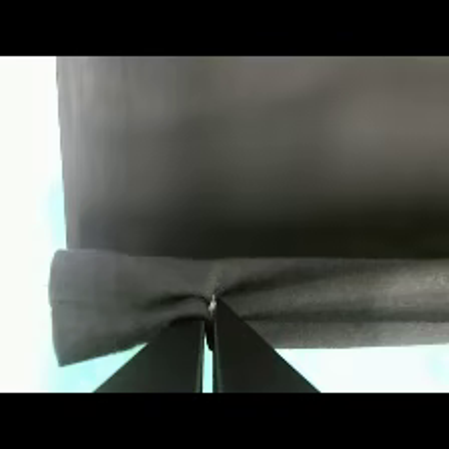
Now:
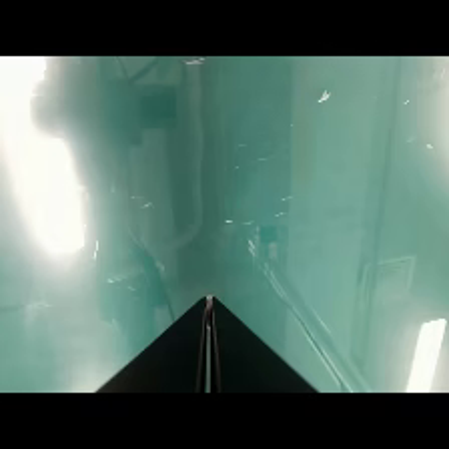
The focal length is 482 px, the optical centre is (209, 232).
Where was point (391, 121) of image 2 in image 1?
out of view
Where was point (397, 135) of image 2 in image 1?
out of view
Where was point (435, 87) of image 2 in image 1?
out of view
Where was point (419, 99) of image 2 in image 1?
out of view
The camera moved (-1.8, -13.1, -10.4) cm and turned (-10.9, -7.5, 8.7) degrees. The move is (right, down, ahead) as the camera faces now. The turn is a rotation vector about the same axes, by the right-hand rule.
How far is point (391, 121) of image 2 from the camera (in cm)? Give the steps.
Match in image 1: out of view, so can't triangulate
Estimated depth ≈ 29.1 cm
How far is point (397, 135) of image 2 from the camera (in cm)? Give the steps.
Match in image 1: out of view, so can't triangulate
Estimated depth ≈ 29.6 cm
